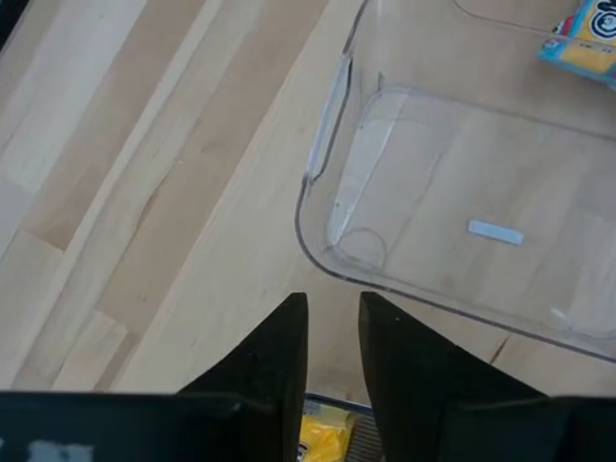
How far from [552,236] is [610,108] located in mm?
107

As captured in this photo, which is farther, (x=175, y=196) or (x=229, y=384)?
(x=175, y=196)

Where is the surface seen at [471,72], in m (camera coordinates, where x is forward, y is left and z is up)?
(0.328, -0.127, 0.123)

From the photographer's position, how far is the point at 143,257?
32.8 centimetres

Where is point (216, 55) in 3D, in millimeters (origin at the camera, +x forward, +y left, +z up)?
(341, 76, 145)

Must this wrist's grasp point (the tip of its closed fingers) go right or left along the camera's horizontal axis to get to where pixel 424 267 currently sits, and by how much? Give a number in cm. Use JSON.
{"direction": "right", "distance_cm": 8.1}

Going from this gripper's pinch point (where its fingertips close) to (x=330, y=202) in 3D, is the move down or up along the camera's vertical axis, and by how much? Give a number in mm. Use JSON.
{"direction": "up", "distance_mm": 42}

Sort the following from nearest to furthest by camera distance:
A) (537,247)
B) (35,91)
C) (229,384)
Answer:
(229,384)
(537,247)
(35,91)

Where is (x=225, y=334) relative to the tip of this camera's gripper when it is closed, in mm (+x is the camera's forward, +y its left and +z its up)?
(208, 70, -60)

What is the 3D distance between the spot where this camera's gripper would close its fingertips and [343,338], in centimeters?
21.2

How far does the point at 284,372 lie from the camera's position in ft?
0.209

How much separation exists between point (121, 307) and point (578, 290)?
34.6cm

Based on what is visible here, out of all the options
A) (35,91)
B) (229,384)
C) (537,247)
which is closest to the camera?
(229,384)

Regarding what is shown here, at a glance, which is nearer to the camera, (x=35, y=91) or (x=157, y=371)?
(x=157, y=371)

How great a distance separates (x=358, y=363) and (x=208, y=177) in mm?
185

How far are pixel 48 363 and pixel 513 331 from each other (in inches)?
14.22

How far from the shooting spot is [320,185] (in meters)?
0.326

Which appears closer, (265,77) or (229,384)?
(229,384)

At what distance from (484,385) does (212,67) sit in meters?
0.338

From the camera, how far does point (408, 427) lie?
0.071 m

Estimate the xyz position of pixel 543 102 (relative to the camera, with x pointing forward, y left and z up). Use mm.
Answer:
(322, -179, 98)

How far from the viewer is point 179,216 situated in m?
0.329

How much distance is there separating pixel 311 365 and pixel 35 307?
22.9cm

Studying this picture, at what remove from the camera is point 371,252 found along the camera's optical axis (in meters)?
0.318

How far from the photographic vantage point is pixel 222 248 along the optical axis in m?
0.325

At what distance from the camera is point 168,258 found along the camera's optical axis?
326 millimetres

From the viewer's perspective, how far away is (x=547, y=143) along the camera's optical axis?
31.9 cm
